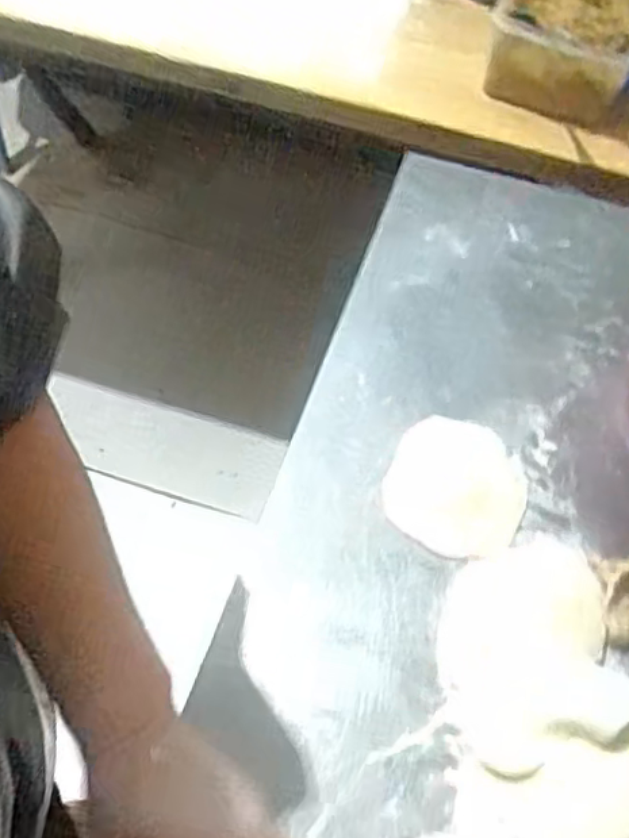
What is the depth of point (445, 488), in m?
0.524
